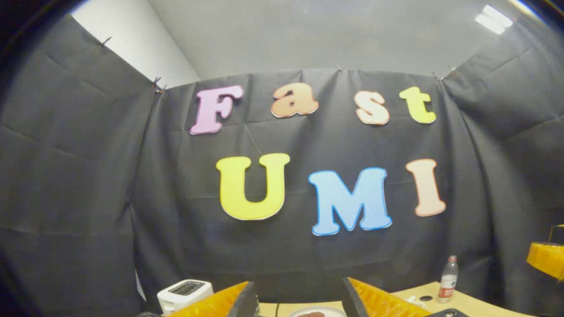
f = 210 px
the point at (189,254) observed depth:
84 cm
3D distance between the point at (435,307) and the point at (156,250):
131 cm
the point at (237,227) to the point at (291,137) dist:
56 cm
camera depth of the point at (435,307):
42 cm
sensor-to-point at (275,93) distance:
118 cm
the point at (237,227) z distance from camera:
88 cm
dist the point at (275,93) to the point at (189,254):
109 cm
